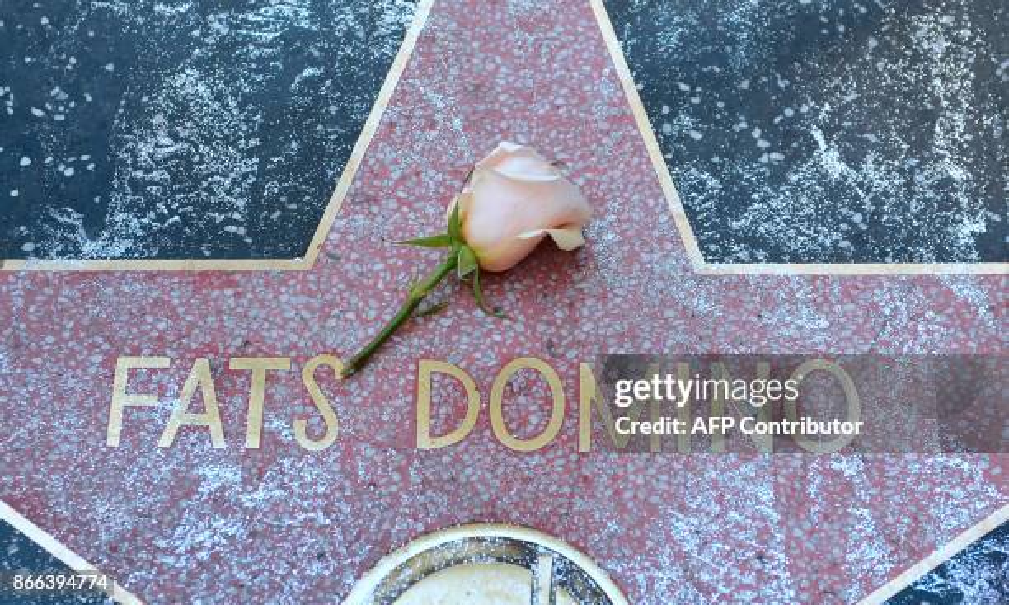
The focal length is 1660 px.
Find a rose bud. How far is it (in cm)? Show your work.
Position in the image: (493, 228)
Endpoints: (342, 373), (559, 172)
Apparent size = √((559 - 342)² + (373 - 172)²) = 296 px
True size ≈ 14.0 cm
Distance = focal length × true size / apparent size = 1660 × 14.0 / 296 = 78.5 cm
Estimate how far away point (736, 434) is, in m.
0.819
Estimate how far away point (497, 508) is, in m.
0.809
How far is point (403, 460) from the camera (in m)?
0.815
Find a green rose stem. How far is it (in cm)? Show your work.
Position in the image: (401, 314)
Endpoints: (343, 376), (455, 254)
Apparent size = √((455 - 343)² + (376 - 254)²) = 166 px
True size ≈ 8.0 cm
Distance = focal length × true size / apparent size = 1660 × 8.0 / 166 = 80.0 cm
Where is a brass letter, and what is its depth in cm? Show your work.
Position in the image: (319, 404)
Endpoints: (315, 450), (322, 355)
Apparent size = √((322 - 315)² + (450 - 355)²) = 95 px
True size ≈ 4.7 cm
Distance = focal length × true size / apparent size = 1660 × 4.7 / 95 = 82.1 cm
